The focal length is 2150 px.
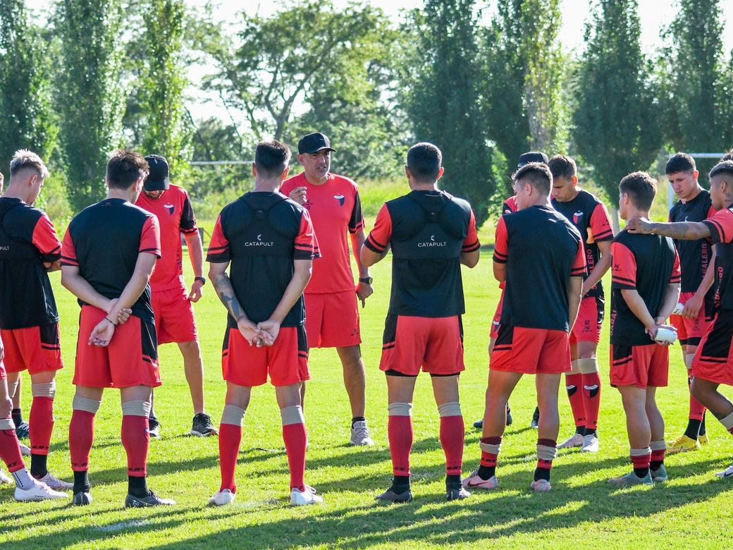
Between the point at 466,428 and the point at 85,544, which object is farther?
the point at 466,428

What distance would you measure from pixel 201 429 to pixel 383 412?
2372 millimetres

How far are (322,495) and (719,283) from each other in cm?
312

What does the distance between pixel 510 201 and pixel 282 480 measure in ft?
12.2

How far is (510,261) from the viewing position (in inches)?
530

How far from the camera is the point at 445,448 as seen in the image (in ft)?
43.4

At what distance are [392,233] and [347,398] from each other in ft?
27.1

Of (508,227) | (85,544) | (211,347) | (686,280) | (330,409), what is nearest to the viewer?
(85,544)

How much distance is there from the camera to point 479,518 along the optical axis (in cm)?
1245

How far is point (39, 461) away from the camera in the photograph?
13.9 meters

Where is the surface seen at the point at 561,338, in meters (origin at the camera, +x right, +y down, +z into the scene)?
(1.22, 0.40, 13.45)

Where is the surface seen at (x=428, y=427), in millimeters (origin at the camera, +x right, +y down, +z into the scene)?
(523, 1278, 18074)

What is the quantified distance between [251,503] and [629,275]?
282 cm

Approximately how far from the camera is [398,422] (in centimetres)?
1326

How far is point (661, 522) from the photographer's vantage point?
12.2 m

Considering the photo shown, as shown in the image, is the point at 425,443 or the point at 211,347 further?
the point at 211,347

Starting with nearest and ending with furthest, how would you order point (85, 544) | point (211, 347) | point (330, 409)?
1. point (85, 544)
2. point (330, 409)
3. point (211, 347)

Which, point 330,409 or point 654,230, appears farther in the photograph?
point 330,409

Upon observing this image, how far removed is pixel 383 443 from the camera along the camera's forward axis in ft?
55.8

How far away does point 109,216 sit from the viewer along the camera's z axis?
41.5ft

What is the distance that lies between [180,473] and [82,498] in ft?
6.33

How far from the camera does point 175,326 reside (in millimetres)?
17398

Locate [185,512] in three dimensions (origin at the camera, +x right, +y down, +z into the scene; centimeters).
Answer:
(-108, 141, 1278)
